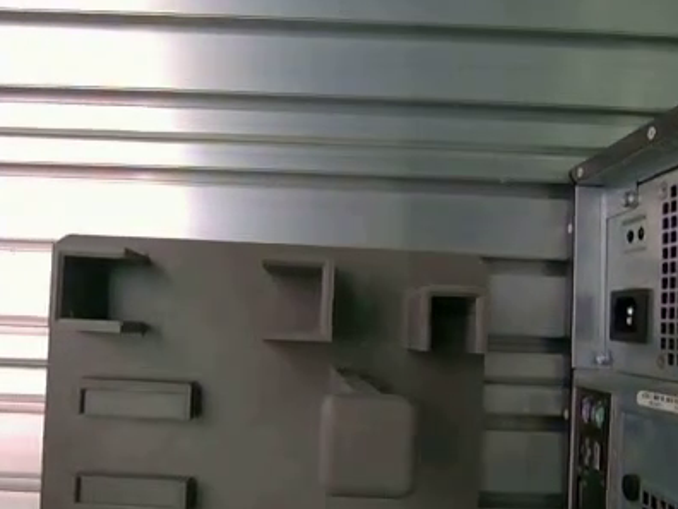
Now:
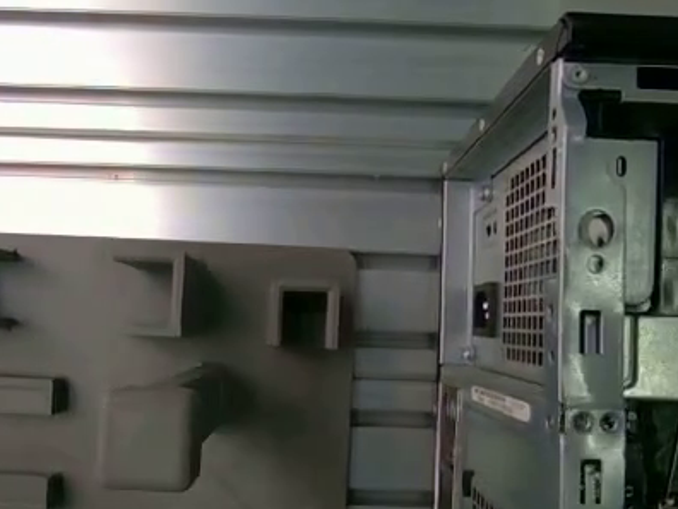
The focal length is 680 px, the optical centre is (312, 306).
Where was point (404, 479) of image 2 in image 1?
[527, 482]
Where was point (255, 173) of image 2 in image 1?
[385, 178]
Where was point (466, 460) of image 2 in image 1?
[625, 464]
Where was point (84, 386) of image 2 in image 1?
[217, 391]
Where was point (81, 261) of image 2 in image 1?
[213, 265]
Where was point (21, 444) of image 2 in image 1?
[154, 449]
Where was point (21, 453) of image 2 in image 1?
[154, 457]
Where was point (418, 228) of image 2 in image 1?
[546, 233]
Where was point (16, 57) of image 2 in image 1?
[144, 61]
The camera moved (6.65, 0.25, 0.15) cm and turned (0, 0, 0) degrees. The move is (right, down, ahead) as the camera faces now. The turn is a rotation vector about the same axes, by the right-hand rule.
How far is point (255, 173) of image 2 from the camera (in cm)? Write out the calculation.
In image 1: (385, 178)
Lens distortion: small
With the camera's turn undone = (385, 178) rotated by (0, 0, 0) degrees = (385, 178)
Disparity in x = 385 − 255 = 130 px
Pixels from centre = 385 − 312 = 73 px
Depth = (focal length × move right − pixels from centre × move ahead) / disparity = (680 × 6.65 − 73 × 0.15) / 130 = (4522 − 10.95) / 130 = 4511.05 / 130 = 34.7 cm
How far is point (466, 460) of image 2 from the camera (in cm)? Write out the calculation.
In image 1: (625, 464)
Lens distortion: small
With the camera's turn undone = (625, 464) rotated by (0, 0, 0) degrees = (625, 464)
Disparity in x = 625 − 466 = 159 px
Pixels from centre = 625 − 312 = 313 px
Depth = (focal length × move right − pixels from centre × move ahead) / disparity = (680 × 6.65 − 313 × 0.15) / 159 = (4522 − 46.95) / 159 = 4475.05 / 159 = 28.1 cm
